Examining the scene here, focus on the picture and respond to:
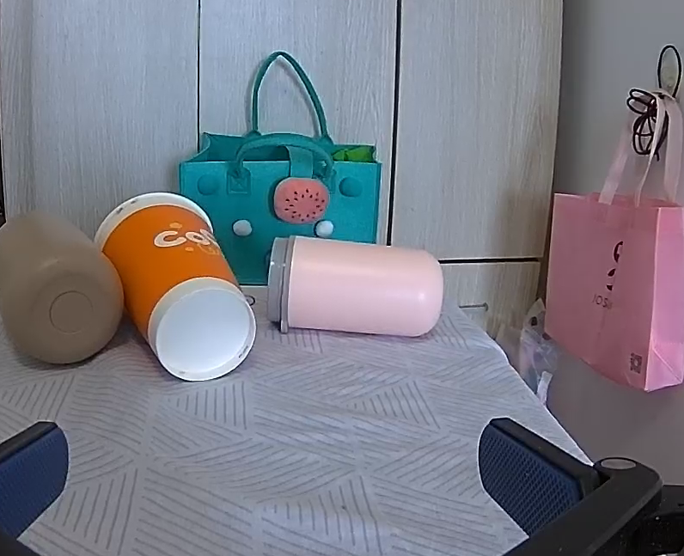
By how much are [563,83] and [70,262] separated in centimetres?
111.2

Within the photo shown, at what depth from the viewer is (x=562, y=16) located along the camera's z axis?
1.140 m

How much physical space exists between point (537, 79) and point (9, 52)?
37.76 inches

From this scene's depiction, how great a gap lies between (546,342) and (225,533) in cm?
104.7

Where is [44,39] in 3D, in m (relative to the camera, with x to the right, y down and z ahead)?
(-0.486, -0.403, 0.934)

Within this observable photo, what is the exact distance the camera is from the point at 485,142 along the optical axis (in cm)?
117.3

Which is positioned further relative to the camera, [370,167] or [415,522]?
[370,167]

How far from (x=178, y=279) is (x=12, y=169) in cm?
82.0

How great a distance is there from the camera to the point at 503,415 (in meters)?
0.343

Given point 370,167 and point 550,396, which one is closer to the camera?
point 370,167

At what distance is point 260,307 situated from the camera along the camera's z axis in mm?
463

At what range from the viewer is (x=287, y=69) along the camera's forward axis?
1.040m

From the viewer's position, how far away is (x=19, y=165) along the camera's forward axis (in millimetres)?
987

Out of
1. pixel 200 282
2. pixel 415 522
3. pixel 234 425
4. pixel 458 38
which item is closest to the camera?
pixel 415 522

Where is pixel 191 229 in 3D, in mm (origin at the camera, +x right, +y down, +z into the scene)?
(-95, -31, 398)

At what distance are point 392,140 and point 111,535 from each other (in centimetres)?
98.6

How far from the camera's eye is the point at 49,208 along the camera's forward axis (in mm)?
1022

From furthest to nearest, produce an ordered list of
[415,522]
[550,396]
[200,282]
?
[550,396] → [200,282] → [415,522]

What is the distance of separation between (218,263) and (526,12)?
994 millimetres

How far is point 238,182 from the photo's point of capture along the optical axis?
89.1 centimetres

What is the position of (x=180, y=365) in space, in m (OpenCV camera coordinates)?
(-0.088, 0.048, 0.343)

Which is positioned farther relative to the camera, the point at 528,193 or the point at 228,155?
the point at 528,193

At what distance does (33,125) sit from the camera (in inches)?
38.32
